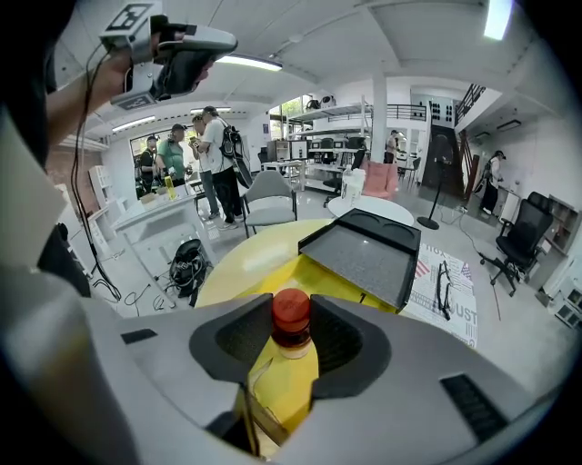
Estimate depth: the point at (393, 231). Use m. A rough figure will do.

0.29

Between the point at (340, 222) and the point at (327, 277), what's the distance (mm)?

150

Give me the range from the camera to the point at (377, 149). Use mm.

2191

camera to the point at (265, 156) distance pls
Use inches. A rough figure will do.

138

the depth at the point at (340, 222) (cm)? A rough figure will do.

34

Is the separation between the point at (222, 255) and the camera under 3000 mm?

yes

